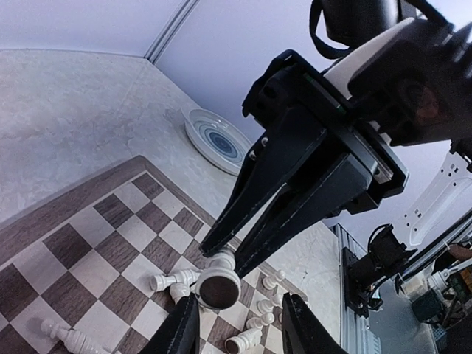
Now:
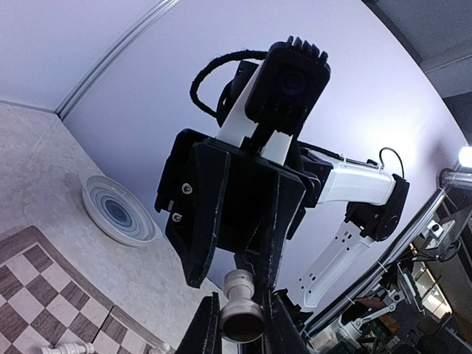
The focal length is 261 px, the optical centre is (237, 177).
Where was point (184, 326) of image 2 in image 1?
[292, 257]
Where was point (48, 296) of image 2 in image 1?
[160, 222]
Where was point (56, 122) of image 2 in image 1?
[147, 64]
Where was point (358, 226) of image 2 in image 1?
[464, 159]
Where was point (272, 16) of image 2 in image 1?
out of view
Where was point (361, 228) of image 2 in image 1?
[468, 161]
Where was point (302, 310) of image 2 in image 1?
[407, 248]
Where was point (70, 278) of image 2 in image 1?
[182, 204]
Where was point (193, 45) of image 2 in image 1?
out of view
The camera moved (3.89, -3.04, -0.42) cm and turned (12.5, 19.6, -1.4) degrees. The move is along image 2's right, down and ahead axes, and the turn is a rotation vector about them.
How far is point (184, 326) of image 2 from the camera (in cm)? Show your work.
Same point in image 1: (292, 257)
Lens distortion: too large to triangulate
Depth ~ 39.0 cm
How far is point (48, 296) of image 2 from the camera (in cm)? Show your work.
Same point in image 1: (160, 222)
Lens distortion: too large to triangulate
Depth ~ 19.9 cm
